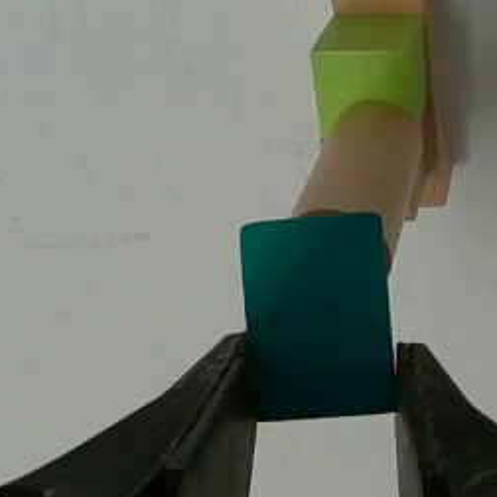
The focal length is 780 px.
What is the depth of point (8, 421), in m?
0.404
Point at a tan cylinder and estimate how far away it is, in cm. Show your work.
Location: (373, 150)
Endpoints: (319, 152), (411, 194)
Apparent size = sqrt((411 - 319)^2 + (194 - 152)^2) = 101 px
Real size ≈ 2.3 cm
Depth = focal length * real size / apparent size = 780 * 2.3 / 101 = 17.8 cm
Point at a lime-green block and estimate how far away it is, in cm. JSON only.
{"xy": [367, 58], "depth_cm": 18.9}
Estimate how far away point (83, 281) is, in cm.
32.8
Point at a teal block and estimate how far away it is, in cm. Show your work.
Location: (316, 273)
Endpoints: (310, 217), (326, 417)
Apparent size = sqrt((326 - 310)^2 + (417 - 217)^2) = 201 px
Real size ≈ 3.7 cm
Depth = focal length * real size / apparent size = 780 * 3.7 / 201 = 14.4 cm
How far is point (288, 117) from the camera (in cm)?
25.9
